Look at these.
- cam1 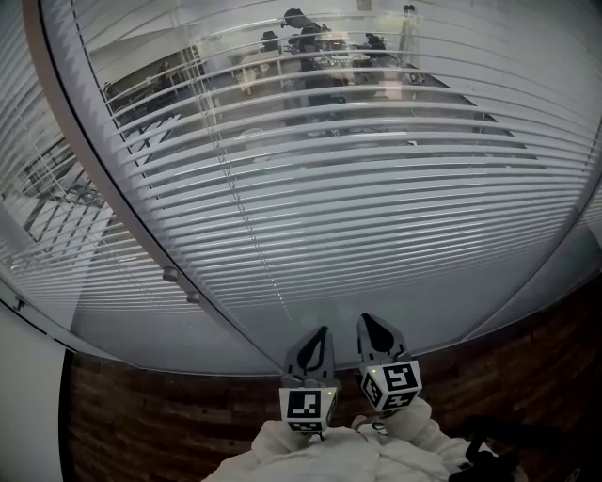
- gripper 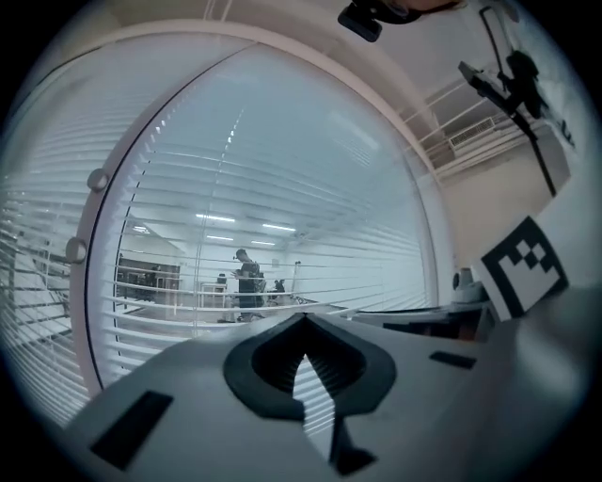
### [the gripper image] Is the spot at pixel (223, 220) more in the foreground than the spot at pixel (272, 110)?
yes

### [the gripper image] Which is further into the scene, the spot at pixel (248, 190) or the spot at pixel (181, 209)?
the spot at pixel (248, 190)

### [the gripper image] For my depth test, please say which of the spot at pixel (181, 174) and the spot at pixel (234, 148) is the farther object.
the spot at pixel (234, 148)

